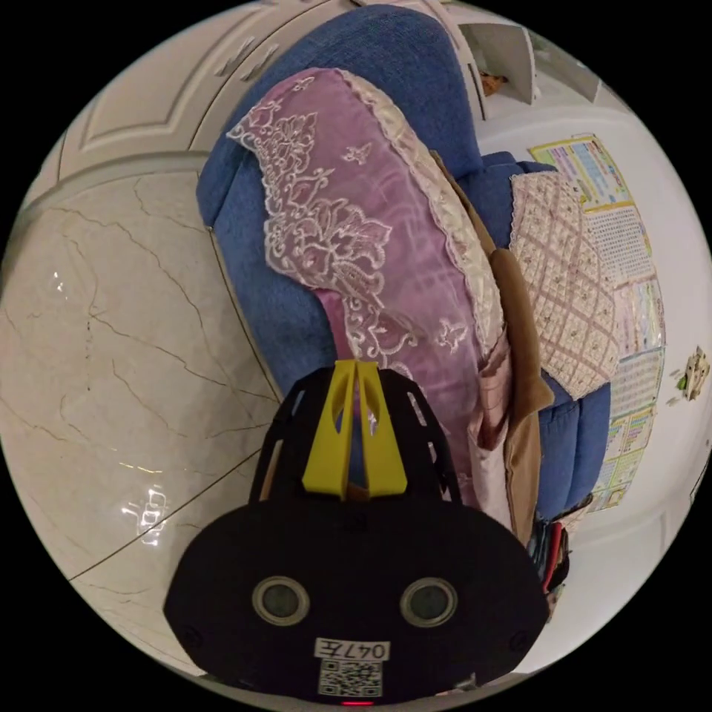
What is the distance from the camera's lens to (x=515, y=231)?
81.2 cm

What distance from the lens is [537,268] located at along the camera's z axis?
0.83 m

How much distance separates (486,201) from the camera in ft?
2.72

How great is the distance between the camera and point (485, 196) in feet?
2.68

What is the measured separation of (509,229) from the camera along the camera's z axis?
2.704ft

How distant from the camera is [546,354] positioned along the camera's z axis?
961mm
